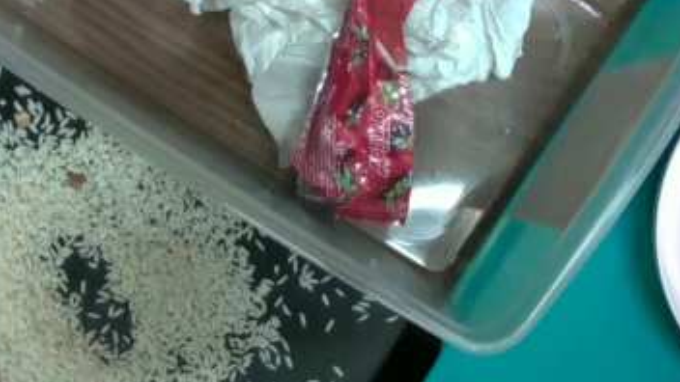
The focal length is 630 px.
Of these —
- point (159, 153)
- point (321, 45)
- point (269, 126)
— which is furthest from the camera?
point (269, 126)

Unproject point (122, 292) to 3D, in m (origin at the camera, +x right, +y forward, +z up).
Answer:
(-0.111, 0.316, -0.052)

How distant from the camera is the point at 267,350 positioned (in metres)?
0.319

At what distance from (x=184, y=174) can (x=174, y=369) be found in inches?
5.24

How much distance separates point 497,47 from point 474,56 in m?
0.011

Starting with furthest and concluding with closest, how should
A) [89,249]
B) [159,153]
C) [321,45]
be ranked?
[89,249] > [321,45] > [159,153]

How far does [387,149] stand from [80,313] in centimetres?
17.9

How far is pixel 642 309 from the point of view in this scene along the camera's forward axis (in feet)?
1.065

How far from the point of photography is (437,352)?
1.040ft

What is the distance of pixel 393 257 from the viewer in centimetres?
31.0

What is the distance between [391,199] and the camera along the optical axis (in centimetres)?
27.8

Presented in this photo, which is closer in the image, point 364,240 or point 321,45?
point 321,45

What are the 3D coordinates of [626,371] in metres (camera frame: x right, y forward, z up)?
(0.148, 0.325, -0.094)

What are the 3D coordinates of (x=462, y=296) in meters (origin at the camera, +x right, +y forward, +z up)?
(0.057, 0.294, -0.049)

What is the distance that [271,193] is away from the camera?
0.283 meters

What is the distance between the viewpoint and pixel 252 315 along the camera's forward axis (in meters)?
0.318

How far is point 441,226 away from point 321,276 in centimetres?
6.6

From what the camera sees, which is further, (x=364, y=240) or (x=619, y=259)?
(x=619, y=259)

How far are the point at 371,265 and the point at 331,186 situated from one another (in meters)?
0.043

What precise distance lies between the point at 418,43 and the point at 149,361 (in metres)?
0.205

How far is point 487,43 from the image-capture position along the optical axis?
0.918 ft

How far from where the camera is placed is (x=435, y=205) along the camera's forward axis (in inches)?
12.59
